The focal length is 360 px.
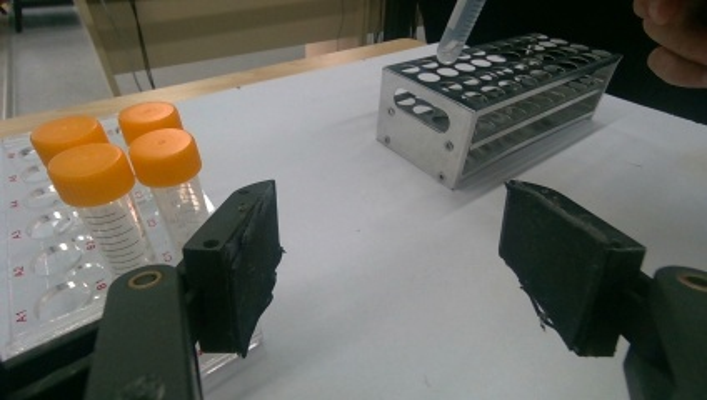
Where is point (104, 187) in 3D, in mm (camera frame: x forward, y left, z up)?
(109, 76, 4)

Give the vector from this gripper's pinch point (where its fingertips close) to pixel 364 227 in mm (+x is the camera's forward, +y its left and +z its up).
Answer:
(156, 2, -18)

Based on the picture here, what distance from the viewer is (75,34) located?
276.4 centimetres

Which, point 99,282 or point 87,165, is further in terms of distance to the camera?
point 99,282

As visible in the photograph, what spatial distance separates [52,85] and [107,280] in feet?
8.43

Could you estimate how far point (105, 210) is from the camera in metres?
0.11

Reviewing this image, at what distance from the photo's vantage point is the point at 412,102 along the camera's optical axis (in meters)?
0.32

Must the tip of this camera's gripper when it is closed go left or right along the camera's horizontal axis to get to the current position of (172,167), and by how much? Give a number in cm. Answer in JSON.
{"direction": "left", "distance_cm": 6.8}

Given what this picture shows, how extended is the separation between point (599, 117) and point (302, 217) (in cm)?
37.6

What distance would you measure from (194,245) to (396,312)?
16.6 cm

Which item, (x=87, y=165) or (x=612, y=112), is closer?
(x=87, y=165)

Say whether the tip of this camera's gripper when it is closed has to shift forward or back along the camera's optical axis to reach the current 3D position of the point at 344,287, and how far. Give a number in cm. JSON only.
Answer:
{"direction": "forward", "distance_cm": 11.3}

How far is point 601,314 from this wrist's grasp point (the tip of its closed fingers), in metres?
0.06

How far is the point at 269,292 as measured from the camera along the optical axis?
9.1 centimetres

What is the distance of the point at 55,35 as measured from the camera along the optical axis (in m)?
2.73

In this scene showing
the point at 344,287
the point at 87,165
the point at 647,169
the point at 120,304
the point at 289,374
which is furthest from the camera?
the point at 647,169

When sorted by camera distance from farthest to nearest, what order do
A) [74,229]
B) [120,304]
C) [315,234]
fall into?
[315,234] → [74,229] → [120,304]

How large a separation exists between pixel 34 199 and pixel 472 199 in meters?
0.28

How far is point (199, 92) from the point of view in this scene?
47.8cm

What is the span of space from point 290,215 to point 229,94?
0.23 meters

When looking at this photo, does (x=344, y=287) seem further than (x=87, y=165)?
Yes

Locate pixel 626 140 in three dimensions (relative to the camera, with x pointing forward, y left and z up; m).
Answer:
(0.384, -0.292, 0.063)

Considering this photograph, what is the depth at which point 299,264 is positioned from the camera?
0.24 m

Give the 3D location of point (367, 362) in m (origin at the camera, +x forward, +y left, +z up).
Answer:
(0.189, -0.008, -0.085)

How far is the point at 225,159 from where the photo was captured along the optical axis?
12.88 inches

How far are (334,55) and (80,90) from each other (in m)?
2.05

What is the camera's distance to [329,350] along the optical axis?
0.632ft
